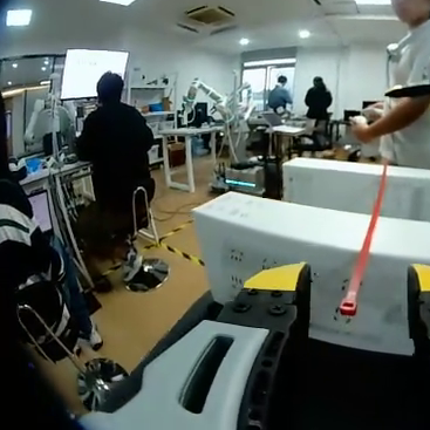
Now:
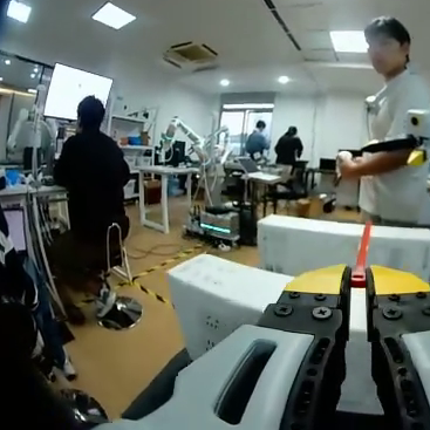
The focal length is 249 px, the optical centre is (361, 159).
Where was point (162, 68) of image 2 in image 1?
[178, 34]
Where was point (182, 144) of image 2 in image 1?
[204, 105]
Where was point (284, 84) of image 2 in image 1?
[305, 39]
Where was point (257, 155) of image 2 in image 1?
[280, 109]
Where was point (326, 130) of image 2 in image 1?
[350, 82]
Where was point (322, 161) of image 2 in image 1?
[347, 112]
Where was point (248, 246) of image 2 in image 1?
[274, 199]
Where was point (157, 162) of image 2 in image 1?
[180, 124]
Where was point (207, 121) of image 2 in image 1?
[229, 79]
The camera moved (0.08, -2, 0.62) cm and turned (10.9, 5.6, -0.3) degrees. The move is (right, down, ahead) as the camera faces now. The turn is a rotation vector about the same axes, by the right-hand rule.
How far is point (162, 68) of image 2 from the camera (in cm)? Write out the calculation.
Same point in image 1: (178, 34)
Lens distortion: too large to triangulate
Depth by eye ≈ 334.7 cm
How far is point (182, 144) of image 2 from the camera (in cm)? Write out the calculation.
Same point in image 1: (204, 105)
Lens distortion: too large to triangulate
Depth by eye ≈ 312.1 cm
